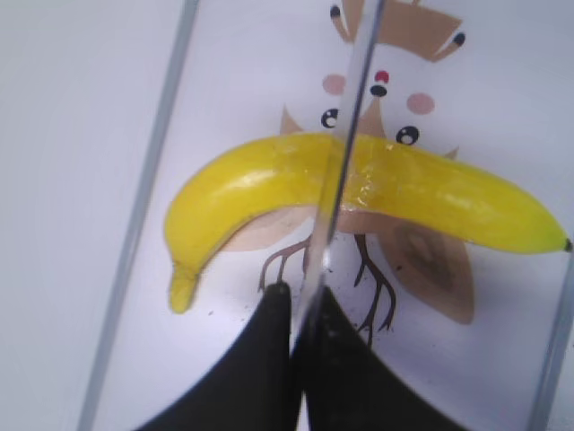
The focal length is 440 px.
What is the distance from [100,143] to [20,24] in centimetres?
8.1

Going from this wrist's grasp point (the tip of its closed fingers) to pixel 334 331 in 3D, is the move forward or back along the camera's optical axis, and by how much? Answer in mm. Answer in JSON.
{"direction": "back", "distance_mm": 28}

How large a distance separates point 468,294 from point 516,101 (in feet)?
0.316

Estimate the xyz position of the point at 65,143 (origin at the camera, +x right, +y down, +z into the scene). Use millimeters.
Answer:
(-120, -32, 239)

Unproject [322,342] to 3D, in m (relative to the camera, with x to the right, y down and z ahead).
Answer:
(0.007, 0.030, 0.096)

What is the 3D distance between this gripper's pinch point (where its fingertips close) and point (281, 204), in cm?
8.0

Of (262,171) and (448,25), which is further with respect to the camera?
(448,25)

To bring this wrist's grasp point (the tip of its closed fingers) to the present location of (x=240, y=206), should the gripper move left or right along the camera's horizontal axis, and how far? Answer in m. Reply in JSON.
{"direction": "left", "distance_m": 0.024}

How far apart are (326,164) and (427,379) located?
11.4 centimetres

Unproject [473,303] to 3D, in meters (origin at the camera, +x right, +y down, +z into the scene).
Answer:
(0.087, 0.048, 0.210)

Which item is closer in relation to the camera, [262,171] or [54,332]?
[262,171]

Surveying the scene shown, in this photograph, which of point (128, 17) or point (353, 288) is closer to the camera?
point (353, 288)

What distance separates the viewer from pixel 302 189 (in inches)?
7.46

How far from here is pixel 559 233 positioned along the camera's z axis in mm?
187

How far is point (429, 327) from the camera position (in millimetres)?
211

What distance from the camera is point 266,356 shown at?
83mm

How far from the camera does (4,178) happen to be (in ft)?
0.793

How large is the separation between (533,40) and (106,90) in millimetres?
218

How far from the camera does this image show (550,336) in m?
0.206

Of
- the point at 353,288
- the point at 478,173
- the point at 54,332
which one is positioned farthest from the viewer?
the point at 54,332

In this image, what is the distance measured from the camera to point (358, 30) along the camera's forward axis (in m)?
0.222

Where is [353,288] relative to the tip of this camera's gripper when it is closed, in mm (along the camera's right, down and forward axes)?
(29, 9, 95)

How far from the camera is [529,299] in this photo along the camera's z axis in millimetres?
208

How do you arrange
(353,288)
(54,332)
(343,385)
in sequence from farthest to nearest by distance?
(54,332)
(353,288)
(343,385)

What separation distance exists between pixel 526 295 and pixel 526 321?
0.039ft

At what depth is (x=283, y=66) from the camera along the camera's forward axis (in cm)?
22.4

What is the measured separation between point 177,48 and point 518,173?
18.3 centimetres
